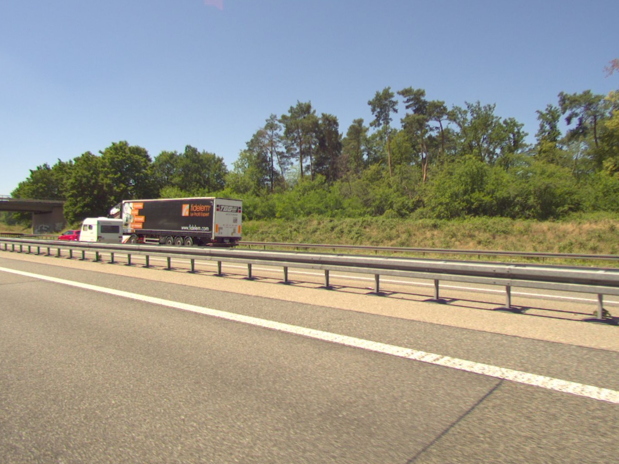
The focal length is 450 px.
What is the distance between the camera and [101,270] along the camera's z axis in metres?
14.6

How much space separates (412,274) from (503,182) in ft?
147

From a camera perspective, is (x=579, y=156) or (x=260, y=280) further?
(x=579, y=156)

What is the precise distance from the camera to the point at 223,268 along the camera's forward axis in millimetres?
15560

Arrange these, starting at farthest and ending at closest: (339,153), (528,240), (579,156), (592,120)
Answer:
(339,153) > (579,156) > (592,120) > (528,240)

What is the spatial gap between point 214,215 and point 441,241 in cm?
1808

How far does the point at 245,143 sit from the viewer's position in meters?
68.7

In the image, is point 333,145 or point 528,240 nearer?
point 528,240

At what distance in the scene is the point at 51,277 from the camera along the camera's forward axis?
12.6 metres

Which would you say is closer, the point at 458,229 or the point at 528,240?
the point at 528,240

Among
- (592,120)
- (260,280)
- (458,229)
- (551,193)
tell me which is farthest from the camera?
(592,120)

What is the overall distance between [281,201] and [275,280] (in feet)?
148

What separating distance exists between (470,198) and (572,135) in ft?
65.6

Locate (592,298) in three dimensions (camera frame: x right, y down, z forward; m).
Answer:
(5.77, 1.33, 9.15)

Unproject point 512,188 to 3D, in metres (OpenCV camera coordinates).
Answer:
(21.05, -4.41, 46.31)

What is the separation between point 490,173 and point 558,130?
32534mm

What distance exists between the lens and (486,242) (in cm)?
3439

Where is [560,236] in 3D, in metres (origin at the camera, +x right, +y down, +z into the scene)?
(18.17, 0.33, 32.37)

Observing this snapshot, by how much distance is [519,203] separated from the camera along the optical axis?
4754cm

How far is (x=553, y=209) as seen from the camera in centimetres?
4621

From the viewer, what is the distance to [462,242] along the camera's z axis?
117 feet

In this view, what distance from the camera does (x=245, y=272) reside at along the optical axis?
14.0 metres

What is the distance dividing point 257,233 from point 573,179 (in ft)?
101
